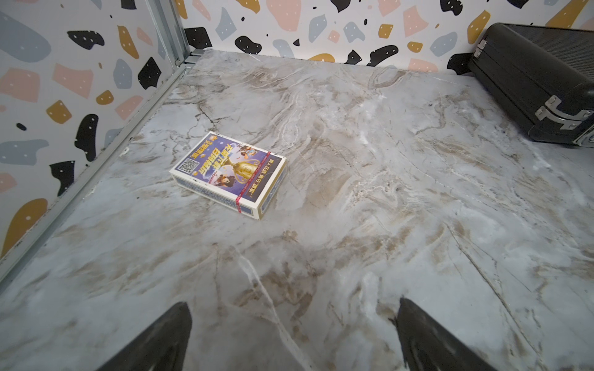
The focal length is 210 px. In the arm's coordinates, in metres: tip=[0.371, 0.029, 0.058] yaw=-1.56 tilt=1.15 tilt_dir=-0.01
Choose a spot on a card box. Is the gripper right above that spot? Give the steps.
Card box: at (228, 175)
Going straight down, the gripper lands at: (289, 328)
Gap right in the image ≈ -0.055 m
Gap up in the image ≈ 0.104 m
Image right, in the arm's axes = (cos(yaw), sin(yaw)) = (cos(-1.56), sin(-1.56)) = (0.011, -1.000)
Image up, in the arm's axes = (-sin(yaw), cos(yaw)) = (1.000, 0.011)
Move = gap right × image right + gap up × image up = -0.055 × (0.011, -1.000) + 0.104 × (1.000, 0.011) = (0.103, 0.056) m
Target = tip + move = (0.371, 0.029) + (0.103, 0.056) = (0.474, 0.085) m
Length of the move = √(0.103² + 0.056²) = 0.117 m
Lined up (within 0.02 m)? 0.117 ≥ 0.02, so no
